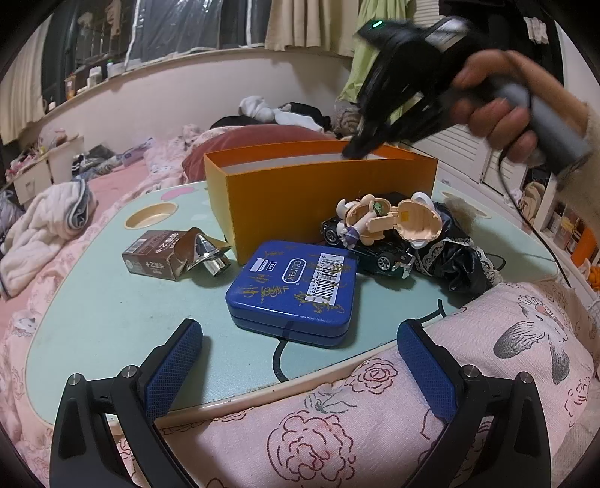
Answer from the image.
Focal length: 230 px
Which one is less deep in the scene, point (221, 443) or point (471, 250)? Answer in a sentence. It's point (221, 443).
What distance is point (401, 393) from the camera at (millimetres)? Tell me briefly. Depth: 76 millimeters.
If you measured from the camera, how much farther would point (197, 98) be than point (369, 387) (millimetres)? Tell me briefly. Estimated 937 millimeters.
Can you tell me whether point (281, 310) or point (286, 61) is closer to the camera? Answer in a sentence. Pretty sure it's point (281, 310).
